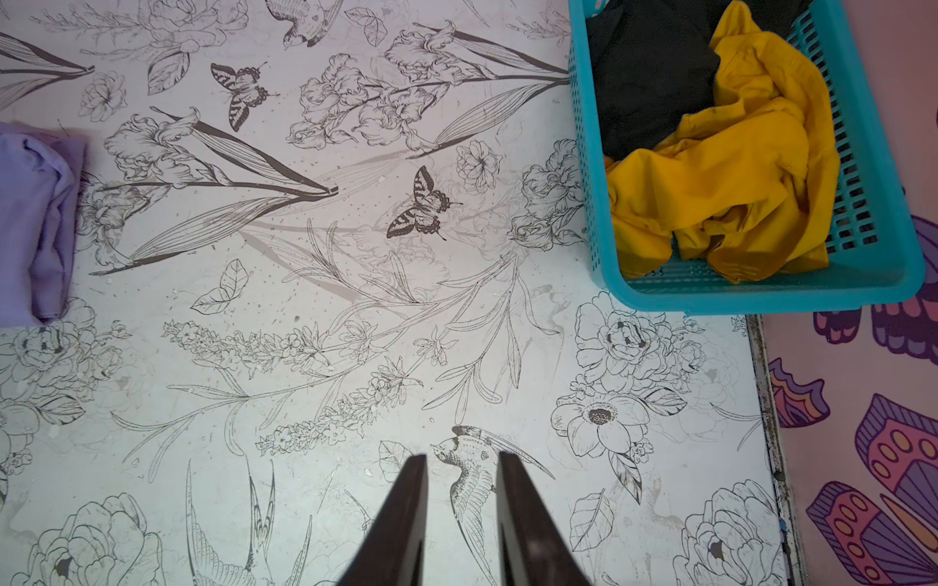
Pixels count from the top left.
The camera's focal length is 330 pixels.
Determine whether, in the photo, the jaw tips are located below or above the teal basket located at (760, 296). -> The jaw tips appear below the teal basket located at (760, 296) in the photo.
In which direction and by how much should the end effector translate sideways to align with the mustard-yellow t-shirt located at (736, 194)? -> Maybe 225 mm right.
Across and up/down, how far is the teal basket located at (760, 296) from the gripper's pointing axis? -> Move 232 mm right and 33 mm down.
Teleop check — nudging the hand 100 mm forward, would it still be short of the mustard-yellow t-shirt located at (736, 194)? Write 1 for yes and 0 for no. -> 1
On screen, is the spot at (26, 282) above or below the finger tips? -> The spot at (26, 282) appears above the finger tips in the photo.
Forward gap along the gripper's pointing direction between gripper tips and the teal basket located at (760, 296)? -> Around 166 mm to go.
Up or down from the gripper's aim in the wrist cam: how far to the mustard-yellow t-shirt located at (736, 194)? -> A correction of 31 mm up.
